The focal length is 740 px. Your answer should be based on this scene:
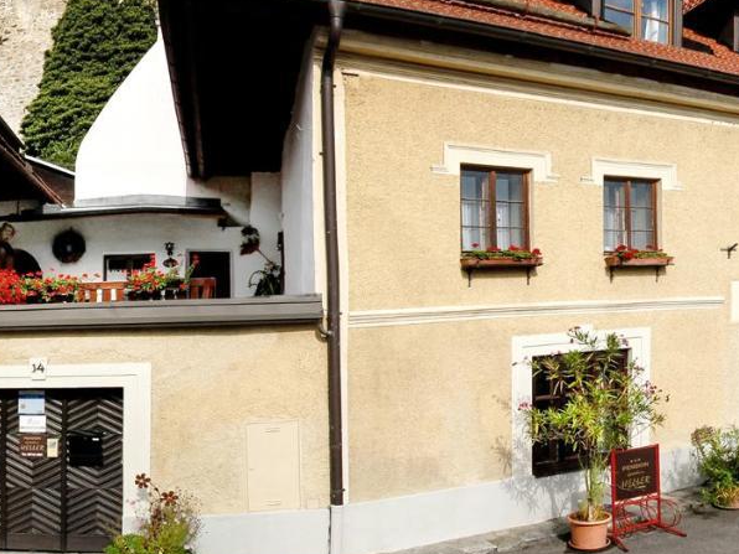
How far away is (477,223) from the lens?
30.7 feet

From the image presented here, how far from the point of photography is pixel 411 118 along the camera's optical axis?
8.64 metres

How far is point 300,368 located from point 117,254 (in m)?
6.75

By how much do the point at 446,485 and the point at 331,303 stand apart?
2.57 metres

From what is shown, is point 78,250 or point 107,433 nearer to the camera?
point 107,433

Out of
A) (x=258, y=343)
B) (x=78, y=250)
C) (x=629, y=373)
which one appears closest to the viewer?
(x=258, y=343)

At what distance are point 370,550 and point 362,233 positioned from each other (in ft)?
11.3

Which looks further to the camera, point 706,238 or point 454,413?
point 706,238

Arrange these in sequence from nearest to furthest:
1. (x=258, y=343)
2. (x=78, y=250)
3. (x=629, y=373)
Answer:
(x=258, y=343) < (x=629, y=373) < (x=78, y=250)

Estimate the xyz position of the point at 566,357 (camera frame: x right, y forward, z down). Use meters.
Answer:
(2.20, 9.36, 0.92)

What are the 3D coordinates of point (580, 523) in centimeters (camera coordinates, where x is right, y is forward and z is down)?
(218, 878, 263)

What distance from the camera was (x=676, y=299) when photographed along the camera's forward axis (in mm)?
10993

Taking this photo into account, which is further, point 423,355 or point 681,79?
point 681,79

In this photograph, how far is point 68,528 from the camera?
8.10 meters

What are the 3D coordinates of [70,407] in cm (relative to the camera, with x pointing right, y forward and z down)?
(-339, 804, 150)

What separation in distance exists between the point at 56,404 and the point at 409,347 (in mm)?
4059

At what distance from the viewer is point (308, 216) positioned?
27.8 feet

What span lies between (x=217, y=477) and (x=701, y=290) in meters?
7.19

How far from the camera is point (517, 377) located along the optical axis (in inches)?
374

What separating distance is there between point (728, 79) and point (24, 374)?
393 inches

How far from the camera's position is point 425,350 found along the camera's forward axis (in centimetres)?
876

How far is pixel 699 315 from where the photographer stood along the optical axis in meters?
11.3

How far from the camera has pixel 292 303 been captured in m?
7.99
